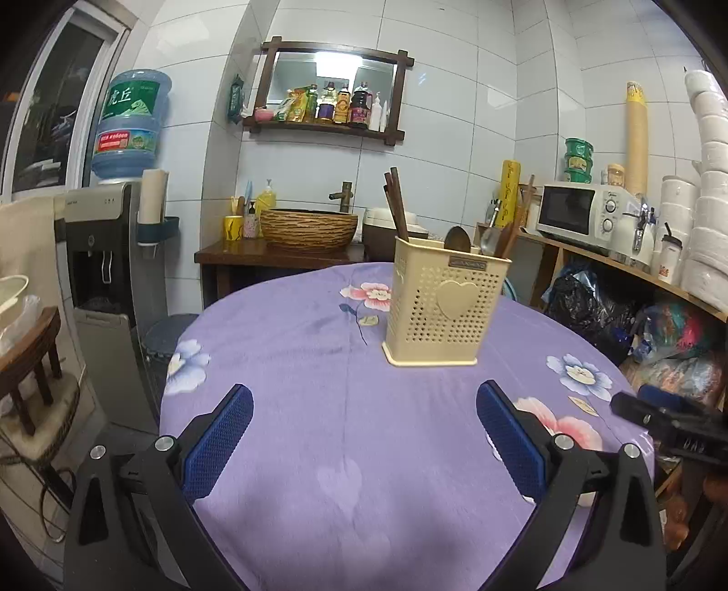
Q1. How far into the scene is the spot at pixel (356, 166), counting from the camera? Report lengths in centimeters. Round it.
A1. 124

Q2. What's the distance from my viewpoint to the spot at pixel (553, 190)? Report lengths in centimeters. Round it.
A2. 96

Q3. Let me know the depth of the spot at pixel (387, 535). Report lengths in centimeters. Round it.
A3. 14

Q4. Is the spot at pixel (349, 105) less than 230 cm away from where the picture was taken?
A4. Yes.

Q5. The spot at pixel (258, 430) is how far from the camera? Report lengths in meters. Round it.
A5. 0.22

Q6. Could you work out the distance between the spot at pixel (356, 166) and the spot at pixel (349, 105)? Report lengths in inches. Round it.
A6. 12

